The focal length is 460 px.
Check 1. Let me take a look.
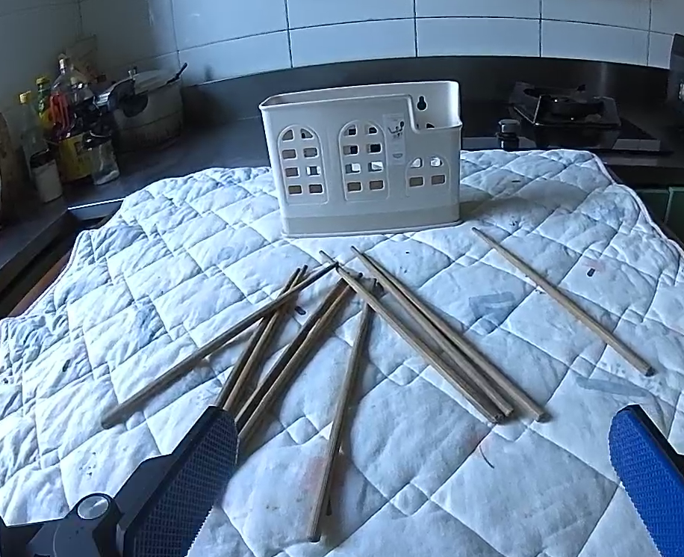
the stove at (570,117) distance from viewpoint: 827 mm
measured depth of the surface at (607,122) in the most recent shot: 804 mm
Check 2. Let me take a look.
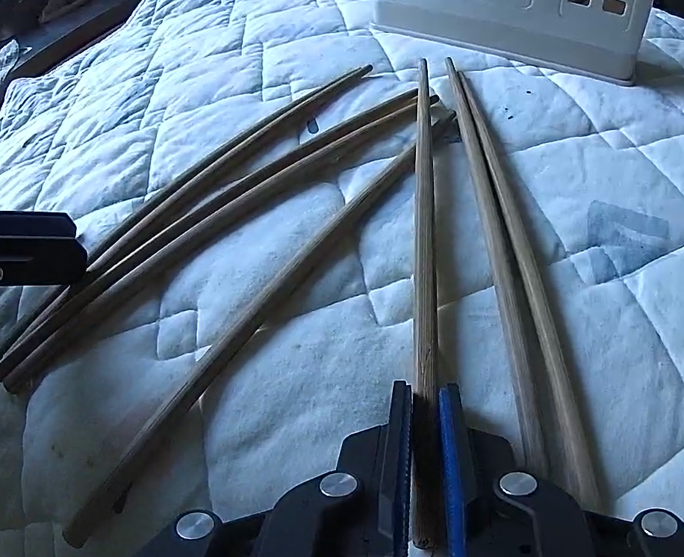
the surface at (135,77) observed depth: 305 mm
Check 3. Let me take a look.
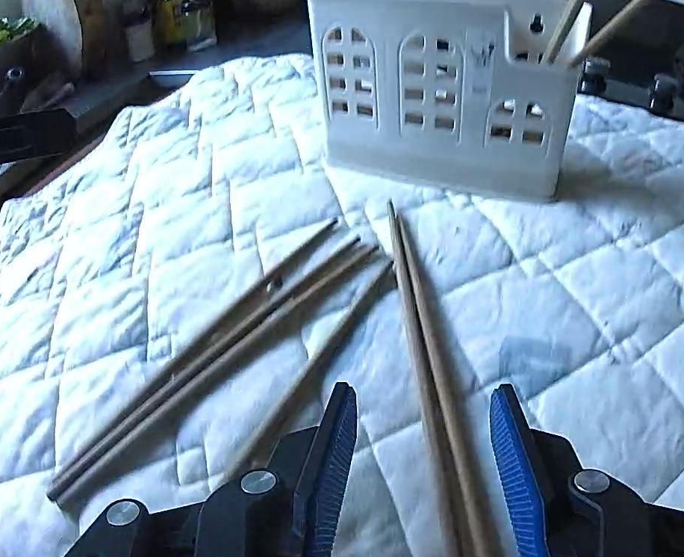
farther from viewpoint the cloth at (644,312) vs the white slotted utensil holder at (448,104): the white slotted utensil holder
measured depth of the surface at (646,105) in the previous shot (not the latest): 219 mm
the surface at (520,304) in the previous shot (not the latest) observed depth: 144 mm
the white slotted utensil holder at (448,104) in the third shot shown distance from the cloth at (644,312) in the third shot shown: 186 mm
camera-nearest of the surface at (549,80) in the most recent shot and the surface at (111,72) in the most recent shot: the surface at (549,80) in the most recent shot
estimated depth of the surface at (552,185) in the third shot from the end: 529 mm
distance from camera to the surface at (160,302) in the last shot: 278 mm
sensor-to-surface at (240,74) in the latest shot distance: 586 mm
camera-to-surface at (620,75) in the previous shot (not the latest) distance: 234 mm
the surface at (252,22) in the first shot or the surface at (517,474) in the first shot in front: the surface at (517,474) in the first shot
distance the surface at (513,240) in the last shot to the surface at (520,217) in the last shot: 26 mm
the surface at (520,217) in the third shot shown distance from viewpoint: 301 mm
